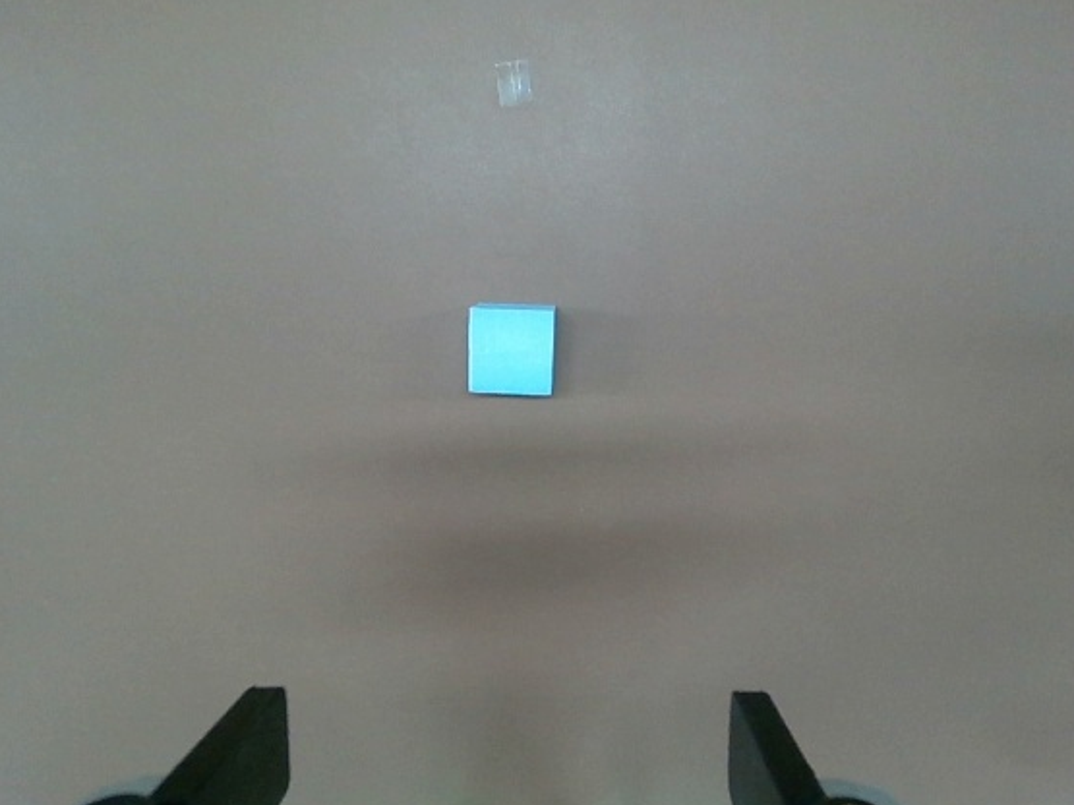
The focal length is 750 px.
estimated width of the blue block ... 0.059 m
